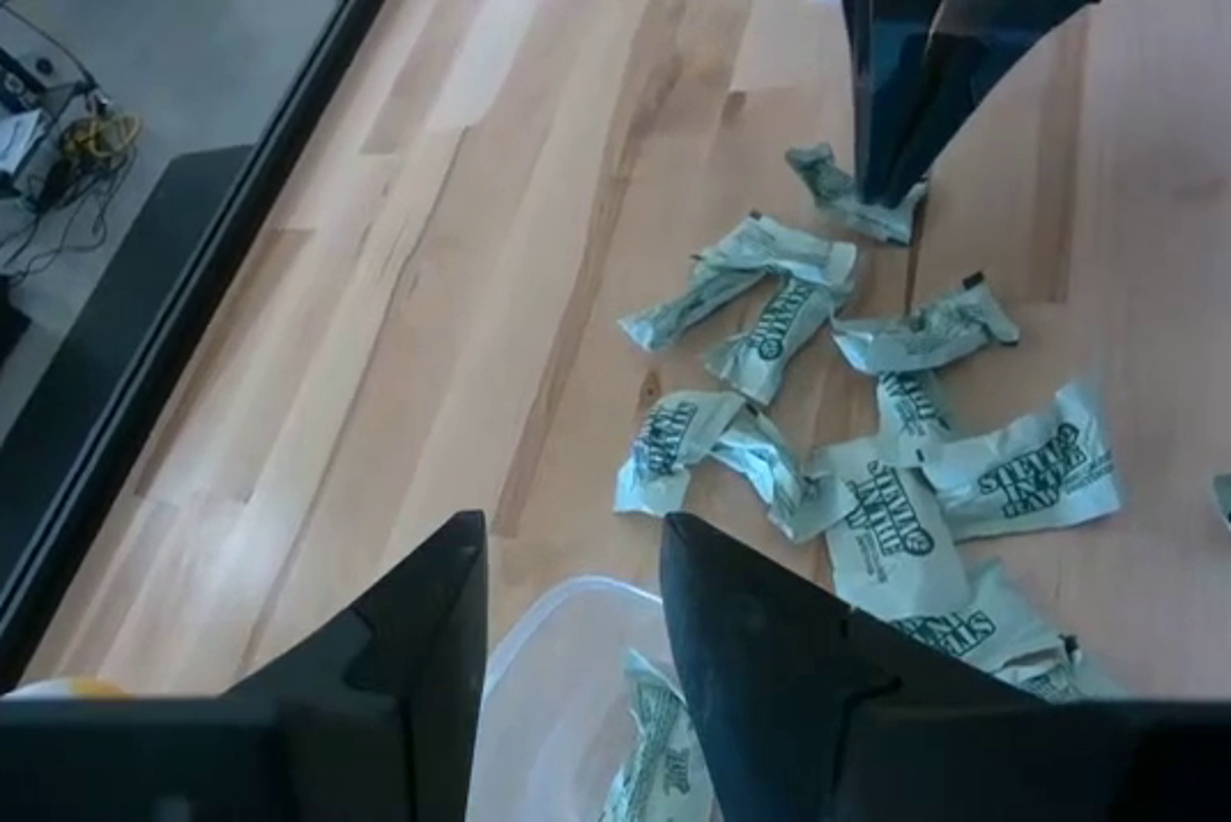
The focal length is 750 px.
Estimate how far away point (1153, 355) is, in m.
0.214
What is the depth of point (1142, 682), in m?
0.182
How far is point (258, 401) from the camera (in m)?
0.380
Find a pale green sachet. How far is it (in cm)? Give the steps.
Position in the image: (1020, 477)
Edges: (1007, 426), (1055, 526)
Span in pixels = √((1055 - 1007)² + (526 - 426)²) = 111 px
Physical span ≈ 3.0 cm
Depth = focal length × physical span / span in pixels = 750 × 3.0 / 111 = 20.3 cm
